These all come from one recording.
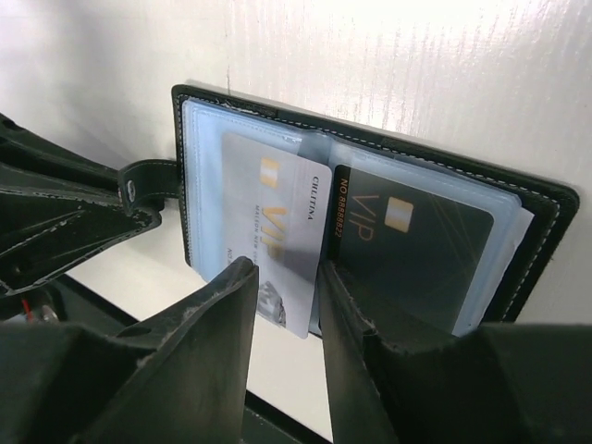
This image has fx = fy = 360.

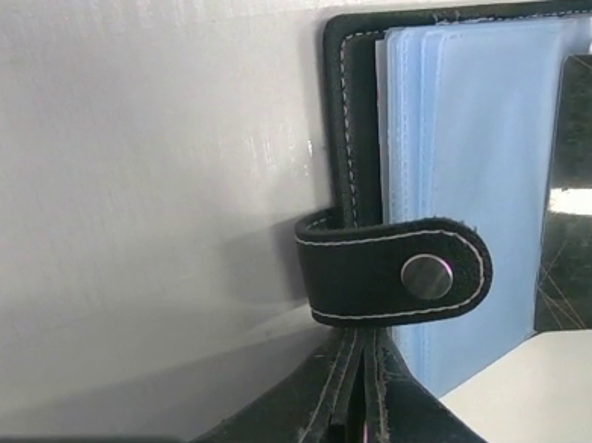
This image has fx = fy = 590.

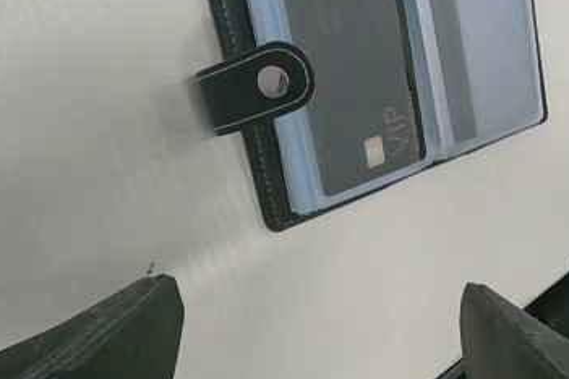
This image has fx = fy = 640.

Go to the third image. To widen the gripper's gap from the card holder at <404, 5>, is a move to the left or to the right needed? left
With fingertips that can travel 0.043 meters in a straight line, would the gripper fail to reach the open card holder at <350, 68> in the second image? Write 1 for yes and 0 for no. 1
